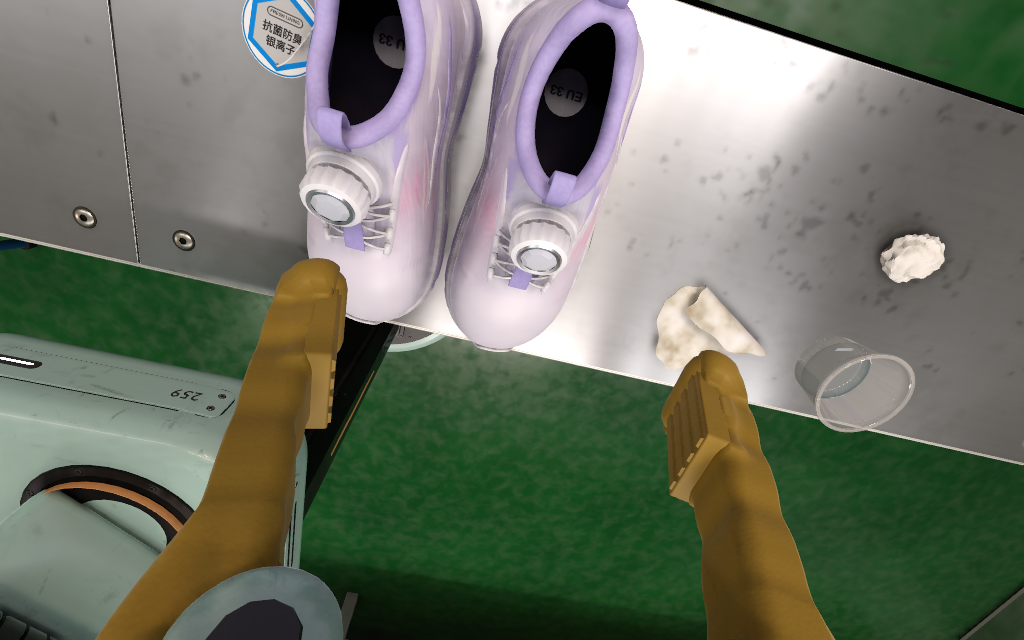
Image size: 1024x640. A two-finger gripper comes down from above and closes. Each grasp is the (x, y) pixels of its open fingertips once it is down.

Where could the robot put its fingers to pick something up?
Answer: [[878, 290], [933, 217]]

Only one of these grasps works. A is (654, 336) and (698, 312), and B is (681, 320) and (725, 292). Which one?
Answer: B

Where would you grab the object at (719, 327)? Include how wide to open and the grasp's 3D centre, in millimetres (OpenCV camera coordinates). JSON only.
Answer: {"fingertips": [[699, 343], [747, 308]], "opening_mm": 44, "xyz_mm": [165, 5, 344]}

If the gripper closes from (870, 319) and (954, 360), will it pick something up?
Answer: No

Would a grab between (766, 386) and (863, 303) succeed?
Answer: No

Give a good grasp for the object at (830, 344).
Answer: [[790, 409], [887, 332]]

